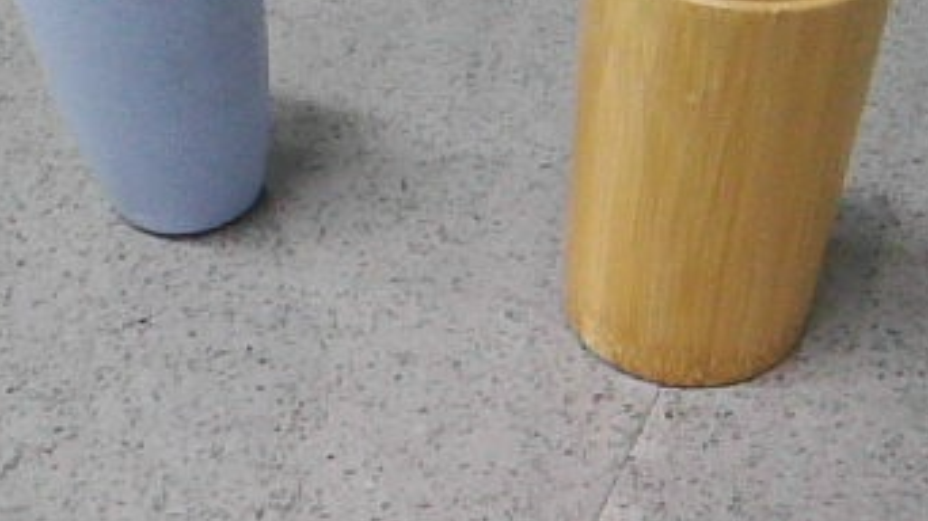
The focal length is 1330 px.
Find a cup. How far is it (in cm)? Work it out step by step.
Position in the image: (147, 36)
Opposite edges: (38, 54), (264, 31)
Size in the image = √((264 − 38)² + (54 − 31)²) = 227 px
Actual size ≈ 6.9 cm
Distance = focal length × actual size / size in the image = 1330 × 6.9 / 227 = 40.4 cm
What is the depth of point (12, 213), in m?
0.476
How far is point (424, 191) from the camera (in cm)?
48.7
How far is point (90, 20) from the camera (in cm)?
39.2
